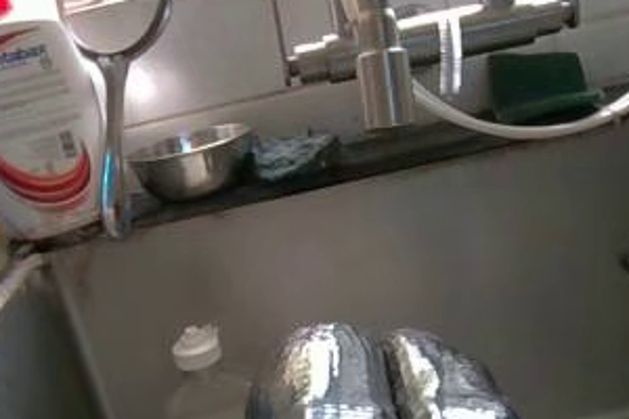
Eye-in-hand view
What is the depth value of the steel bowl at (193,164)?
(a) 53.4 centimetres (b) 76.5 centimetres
(a) 53.4 centimetres
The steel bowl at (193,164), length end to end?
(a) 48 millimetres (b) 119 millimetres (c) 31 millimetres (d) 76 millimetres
(d) 76 millimetres
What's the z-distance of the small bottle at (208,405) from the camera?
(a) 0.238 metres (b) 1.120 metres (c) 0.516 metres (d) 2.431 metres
(c) 0.516 metres
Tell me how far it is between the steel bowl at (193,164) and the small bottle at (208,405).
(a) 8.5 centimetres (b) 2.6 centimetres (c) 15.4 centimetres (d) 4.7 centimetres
(c) 15.4 centimetres
